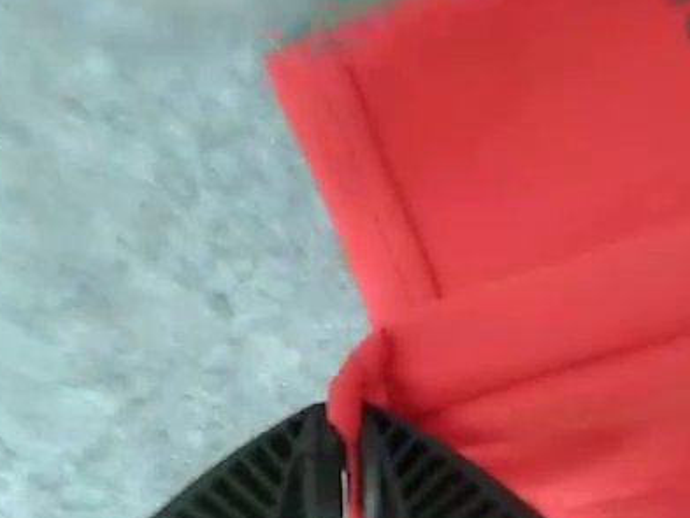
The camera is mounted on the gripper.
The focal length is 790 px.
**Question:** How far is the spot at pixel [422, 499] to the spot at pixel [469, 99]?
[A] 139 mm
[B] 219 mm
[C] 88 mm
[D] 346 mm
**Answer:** C

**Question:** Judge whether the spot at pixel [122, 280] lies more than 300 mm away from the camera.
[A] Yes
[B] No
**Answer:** B

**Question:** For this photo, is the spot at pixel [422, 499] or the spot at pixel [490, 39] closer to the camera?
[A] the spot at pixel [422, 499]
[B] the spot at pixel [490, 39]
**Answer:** A

